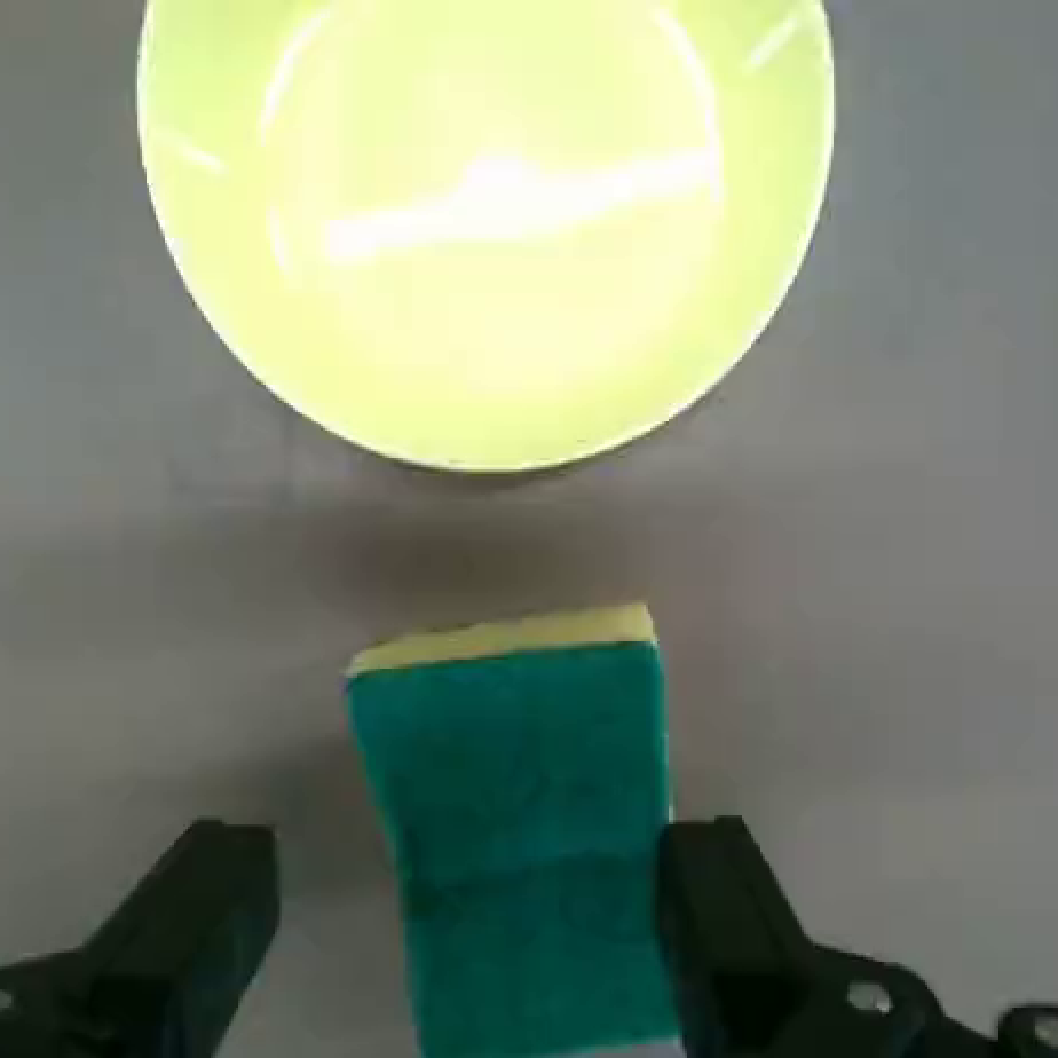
Input: I need to know whether the sponge is too wide for fingers that open to 10cm. Is it?
Output: nope
Input: From what you can see on screen, is the sponge up or down from the yellow dish at (488,230)?
Output: down
